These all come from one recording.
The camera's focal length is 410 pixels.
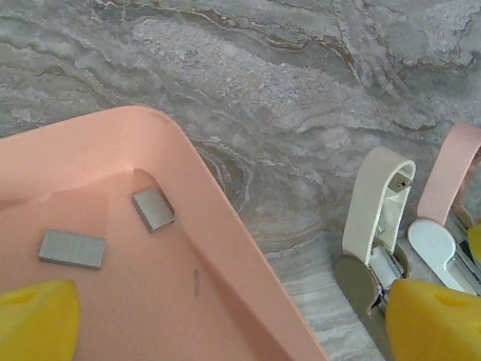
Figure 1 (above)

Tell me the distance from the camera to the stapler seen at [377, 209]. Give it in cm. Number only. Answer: 17.8
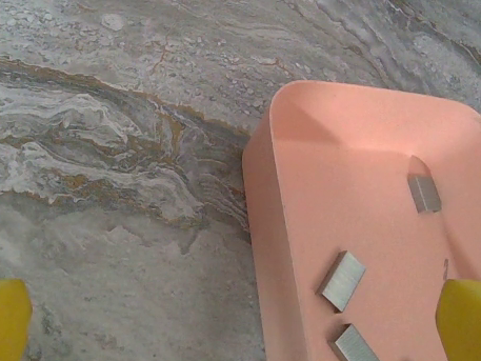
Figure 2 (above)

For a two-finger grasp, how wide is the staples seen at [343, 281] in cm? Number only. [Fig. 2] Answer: 1.4
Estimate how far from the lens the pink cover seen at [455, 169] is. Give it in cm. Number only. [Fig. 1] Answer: 20.6
